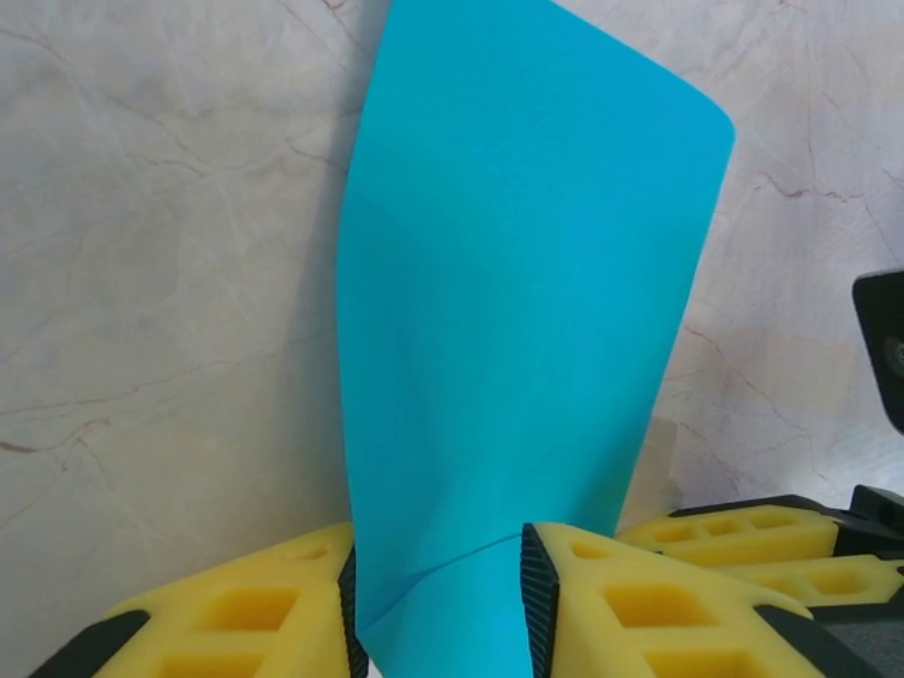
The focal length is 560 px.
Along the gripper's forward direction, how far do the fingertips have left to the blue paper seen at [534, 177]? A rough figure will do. About 5 centimeters along the axis.
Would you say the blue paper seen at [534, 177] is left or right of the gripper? I'd say right.
